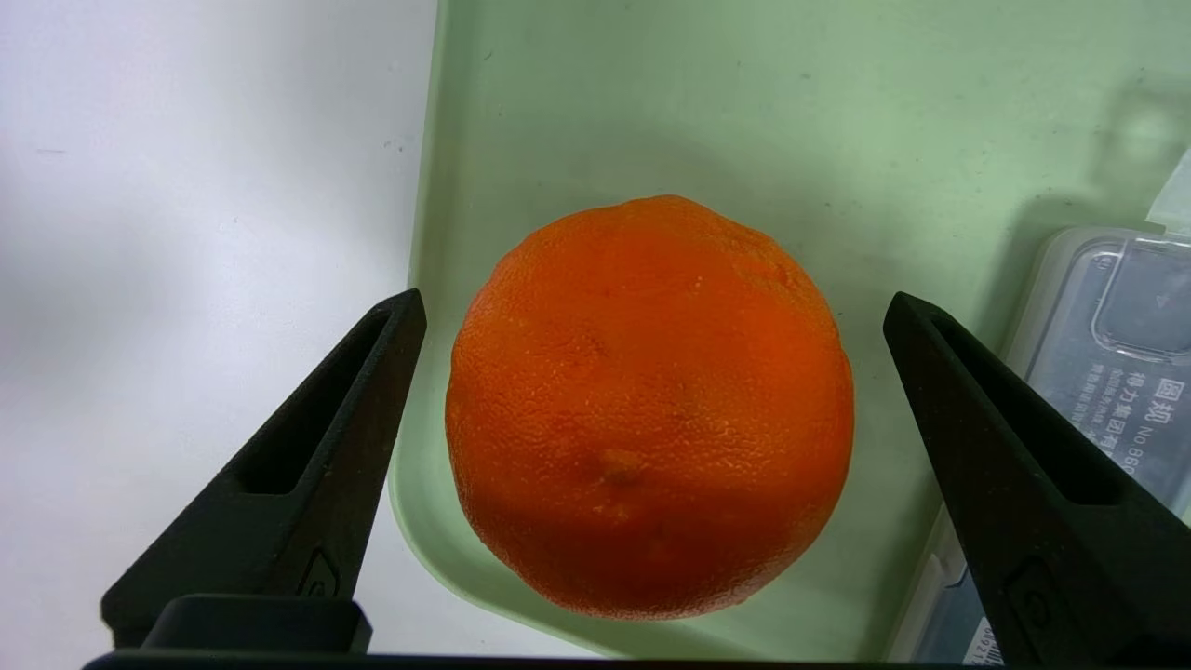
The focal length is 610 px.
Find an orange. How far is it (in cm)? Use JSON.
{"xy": [649, 410], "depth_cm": 7.9}
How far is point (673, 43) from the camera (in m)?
0.14
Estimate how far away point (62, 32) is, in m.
0.19
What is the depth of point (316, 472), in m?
0.08
